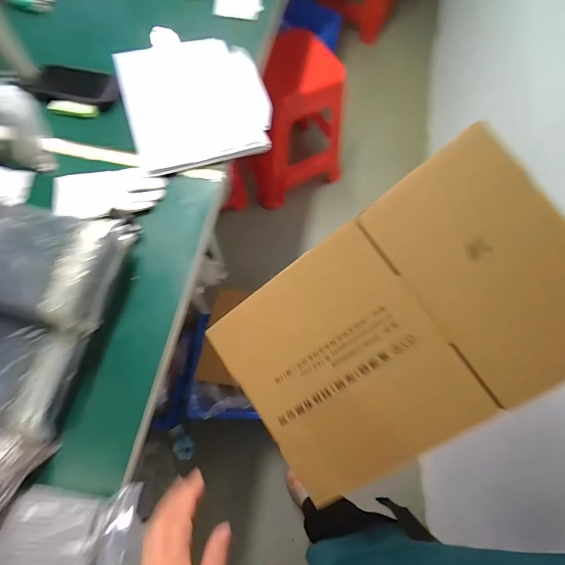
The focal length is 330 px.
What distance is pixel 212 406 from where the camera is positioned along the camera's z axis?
3.099ft

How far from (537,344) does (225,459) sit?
1033 mm

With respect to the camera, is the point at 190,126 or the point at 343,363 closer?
the point at 343,363

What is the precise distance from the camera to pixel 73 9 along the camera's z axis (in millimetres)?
797

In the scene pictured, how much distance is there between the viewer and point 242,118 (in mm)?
637

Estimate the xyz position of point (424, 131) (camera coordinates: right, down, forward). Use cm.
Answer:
(67.3, -71.3, 156.0)

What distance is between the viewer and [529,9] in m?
0.774

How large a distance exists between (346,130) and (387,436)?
5.530 ft

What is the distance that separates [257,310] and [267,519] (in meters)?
0.945

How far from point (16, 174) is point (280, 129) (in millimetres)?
881

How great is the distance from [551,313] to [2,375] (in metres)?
0.673

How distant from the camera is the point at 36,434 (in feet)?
1.342

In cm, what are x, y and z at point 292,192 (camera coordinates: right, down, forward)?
(4.8, -43.1, 157.3)

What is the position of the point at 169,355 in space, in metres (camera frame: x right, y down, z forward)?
(-0.166, 0.107, 0.486)

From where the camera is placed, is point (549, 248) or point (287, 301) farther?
point (287, 301)

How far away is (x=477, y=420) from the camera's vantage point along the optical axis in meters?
0.368

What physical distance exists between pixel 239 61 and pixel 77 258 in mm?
530

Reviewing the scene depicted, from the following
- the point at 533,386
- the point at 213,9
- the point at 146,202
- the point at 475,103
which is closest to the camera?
the point at 533,386

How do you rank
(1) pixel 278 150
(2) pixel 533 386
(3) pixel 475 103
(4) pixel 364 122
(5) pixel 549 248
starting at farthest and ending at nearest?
1. (4) pixel 364 122
2. (1) pixel 278 150
3. (3) pixel 475 103
4. (2) pixel 533 386
5. (5) pixel 549 248

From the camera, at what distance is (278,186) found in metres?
1.398

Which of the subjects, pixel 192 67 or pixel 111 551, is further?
pixel 192 67

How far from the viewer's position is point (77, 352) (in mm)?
455

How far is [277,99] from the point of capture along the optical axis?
116.0 cm
